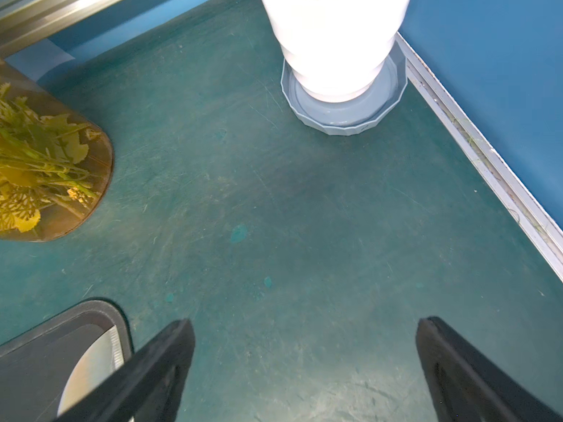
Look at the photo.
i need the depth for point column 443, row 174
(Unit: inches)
9.3 in

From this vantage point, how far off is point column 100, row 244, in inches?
11.1 in

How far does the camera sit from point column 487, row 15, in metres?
0.221 m

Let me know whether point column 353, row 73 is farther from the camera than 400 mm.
no

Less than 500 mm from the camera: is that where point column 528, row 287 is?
yes

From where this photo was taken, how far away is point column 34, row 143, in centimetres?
24.5 cm

